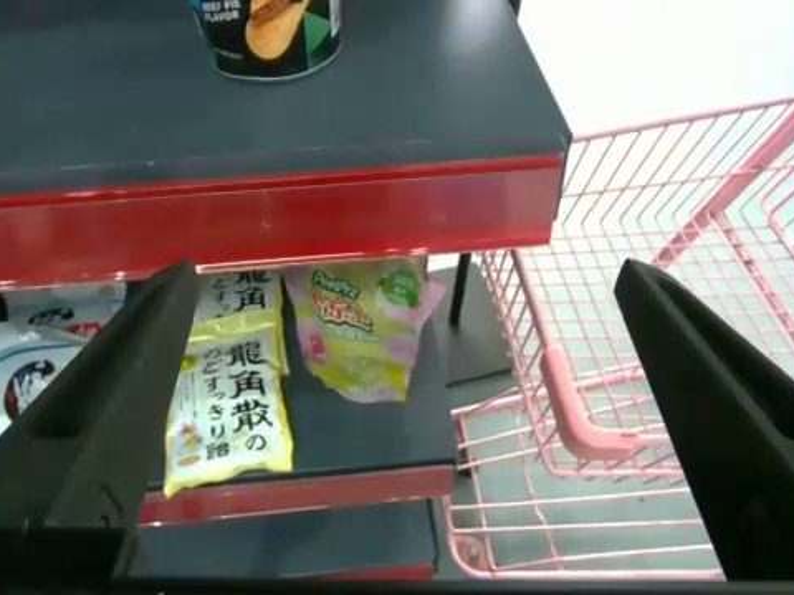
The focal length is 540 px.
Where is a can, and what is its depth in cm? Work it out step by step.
Pixel: (272, 38)
Edges: (205, 40), (339, 40)
Span in pixels = 339 − 205 = 134 px
Real span ≈ 6.3 cm
Depth = focal length × real span ÷ span in pixels = 540 × 6.3 ÷ 134 = 25.4 cm
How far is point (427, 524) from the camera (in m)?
1.028
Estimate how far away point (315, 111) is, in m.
0.245
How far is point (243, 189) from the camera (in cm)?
23.0
